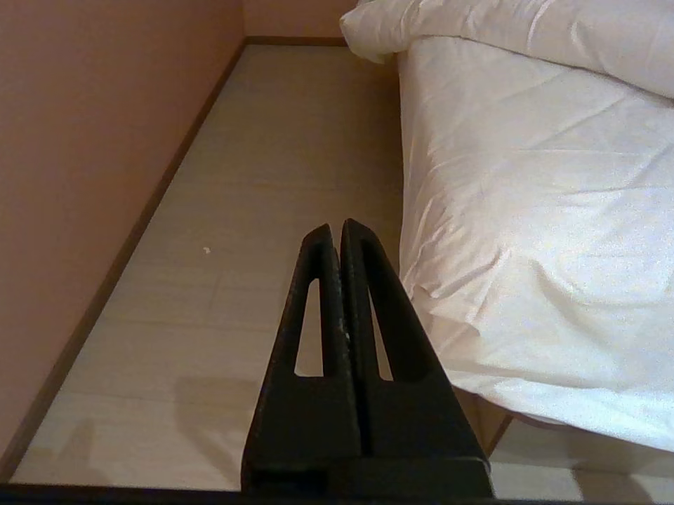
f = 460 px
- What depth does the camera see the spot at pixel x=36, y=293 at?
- ~84.1 cm
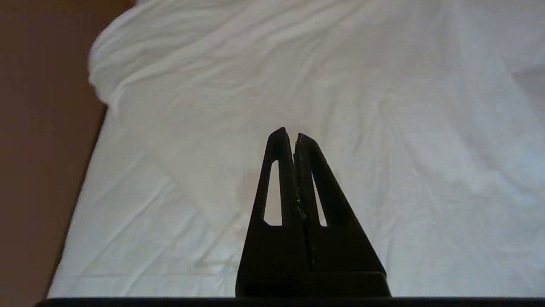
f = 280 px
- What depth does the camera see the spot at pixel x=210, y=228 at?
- ~46.5 cm
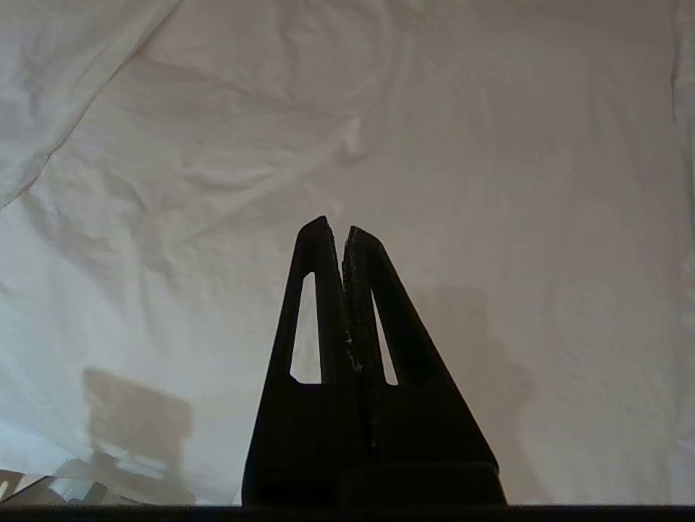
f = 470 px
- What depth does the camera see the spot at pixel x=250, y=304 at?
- ~50.1 cm
